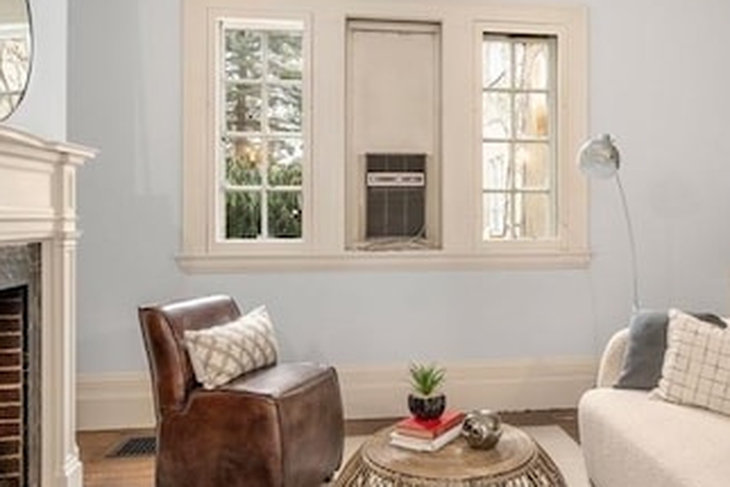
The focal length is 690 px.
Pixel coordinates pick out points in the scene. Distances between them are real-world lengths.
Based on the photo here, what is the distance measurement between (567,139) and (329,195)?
1.47 metres

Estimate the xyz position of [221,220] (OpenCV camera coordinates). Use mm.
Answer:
(-790, -136, 4096)

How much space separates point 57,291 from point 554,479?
2.06m

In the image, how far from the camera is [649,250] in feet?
13.5

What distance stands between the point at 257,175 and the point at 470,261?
1.33 m

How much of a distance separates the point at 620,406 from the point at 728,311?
77.2 inches

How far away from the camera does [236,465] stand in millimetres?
2813

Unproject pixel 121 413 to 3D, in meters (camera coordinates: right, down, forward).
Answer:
(-1.29, 0.91, 4.02)

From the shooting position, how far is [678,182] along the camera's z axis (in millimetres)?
4100

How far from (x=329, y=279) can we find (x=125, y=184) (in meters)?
1.22

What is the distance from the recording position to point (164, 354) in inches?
115

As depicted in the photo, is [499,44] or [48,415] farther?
[499,44]

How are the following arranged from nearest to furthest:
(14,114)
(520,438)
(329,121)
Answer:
(520,438)
(14,114)
(329,121)

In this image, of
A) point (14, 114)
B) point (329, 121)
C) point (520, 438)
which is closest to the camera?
point (520, 438)

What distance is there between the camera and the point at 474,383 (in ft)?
13.3

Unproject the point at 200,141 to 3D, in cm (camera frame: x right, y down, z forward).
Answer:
(-89, -57, 400)

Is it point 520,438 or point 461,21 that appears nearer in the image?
point 520,438

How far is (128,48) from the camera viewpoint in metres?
4.00

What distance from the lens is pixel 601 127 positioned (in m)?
4.07

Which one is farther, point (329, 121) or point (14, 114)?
point (329, 121)

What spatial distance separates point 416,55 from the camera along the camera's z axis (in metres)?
4.07

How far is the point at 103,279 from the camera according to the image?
4.02m

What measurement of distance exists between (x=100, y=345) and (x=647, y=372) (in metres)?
2.87
